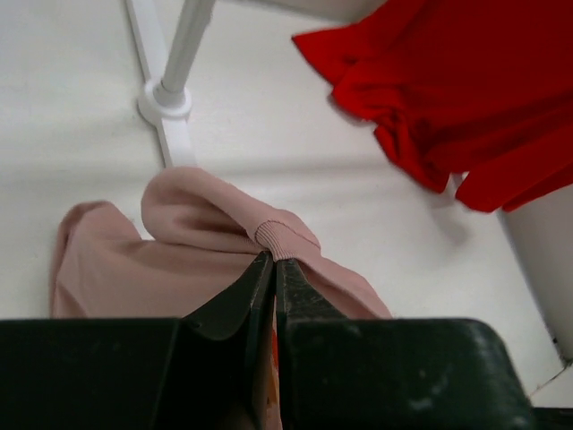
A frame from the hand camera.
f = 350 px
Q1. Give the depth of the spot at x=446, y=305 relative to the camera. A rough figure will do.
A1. Looks like 53 centimetres.

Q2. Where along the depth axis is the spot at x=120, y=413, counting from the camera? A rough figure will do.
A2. 3 centimetres or so.

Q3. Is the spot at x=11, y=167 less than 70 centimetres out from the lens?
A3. Yes.

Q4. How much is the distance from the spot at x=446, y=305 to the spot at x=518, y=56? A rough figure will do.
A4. Estimated: 37 centimetres.

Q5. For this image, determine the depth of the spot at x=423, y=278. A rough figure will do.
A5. Approximately 53 centimetres.

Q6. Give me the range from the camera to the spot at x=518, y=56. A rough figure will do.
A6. Close to 48 centimetres.

